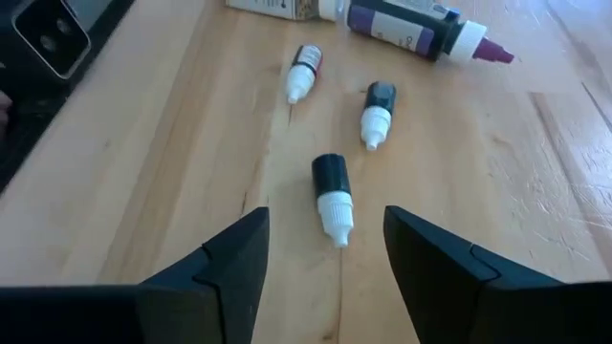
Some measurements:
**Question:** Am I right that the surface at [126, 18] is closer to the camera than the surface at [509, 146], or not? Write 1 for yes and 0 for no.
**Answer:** 0

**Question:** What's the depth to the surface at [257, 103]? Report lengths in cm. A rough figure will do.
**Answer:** 21 cm

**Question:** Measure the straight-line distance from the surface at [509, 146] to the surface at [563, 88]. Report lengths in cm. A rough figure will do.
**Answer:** 8 cm

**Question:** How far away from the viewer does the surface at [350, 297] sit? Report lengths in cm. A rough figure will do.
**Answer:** 14 cm

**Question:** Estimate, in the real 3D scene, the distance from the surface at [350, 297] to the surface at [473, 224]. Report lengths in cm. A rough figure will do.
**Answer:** 8 cm

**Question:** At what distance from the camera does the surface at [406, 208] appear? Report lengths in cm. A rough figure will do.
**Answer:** 17 cm

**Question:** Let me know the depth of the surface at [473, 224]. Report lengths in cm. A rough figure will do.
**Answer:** 16 cm

